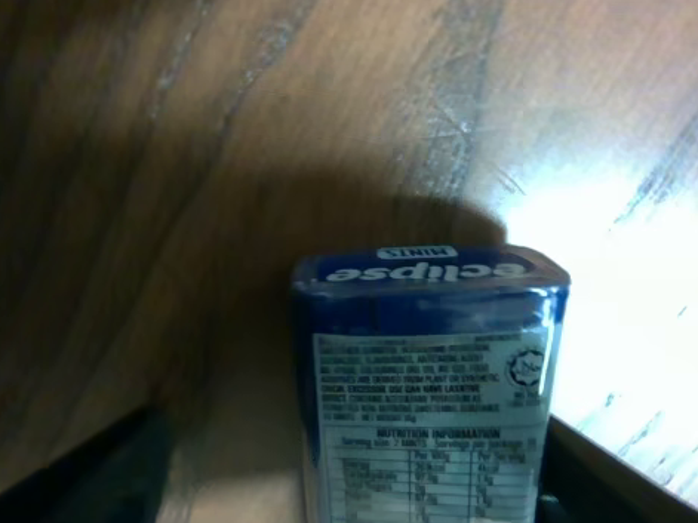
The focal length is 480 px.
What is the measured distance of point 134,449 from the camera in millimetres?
81

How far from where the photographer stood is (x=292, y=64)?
7.5 centimetres

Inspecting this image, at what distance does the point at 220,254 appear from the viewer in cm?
8.4

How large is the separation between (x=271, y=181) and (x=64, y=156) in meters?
0.034

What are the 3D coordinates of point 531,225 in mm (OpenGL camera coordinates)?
(32, 6, -85)

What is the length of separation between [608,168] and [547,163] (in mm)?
11

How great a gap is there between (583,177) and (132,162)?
0.076 metres

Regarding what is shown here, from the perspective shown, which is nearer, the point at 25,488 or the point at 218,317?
the point at 25,488

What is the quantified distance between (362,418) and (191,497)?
0.178 feet

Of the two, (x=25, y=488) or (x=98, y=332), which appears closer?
(x=25, y=488)

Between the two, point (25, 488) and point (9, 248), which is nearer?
point (25, 488)

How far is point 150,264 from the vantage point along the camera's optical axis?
0.084 m

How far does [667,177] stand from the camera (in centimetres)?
8.3

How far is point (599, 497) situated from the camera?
6.4 centimetres

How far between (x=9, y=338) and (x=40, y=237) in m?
0.022

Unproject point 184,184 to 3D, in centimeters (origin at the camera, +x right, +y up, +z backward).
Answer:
(-2.8, 1.3, -8.0)

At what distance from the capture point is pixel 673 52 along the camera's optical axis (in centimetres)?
7.7

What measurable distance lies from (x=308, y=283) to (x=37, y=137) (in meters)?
0.052

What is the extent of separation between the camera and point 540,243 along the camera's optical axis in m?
0.086

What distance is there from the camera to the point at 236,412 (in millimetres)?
94

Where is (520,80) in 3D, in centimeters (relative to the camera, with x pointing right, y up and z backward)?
(2.7, 2.9, -7.8)
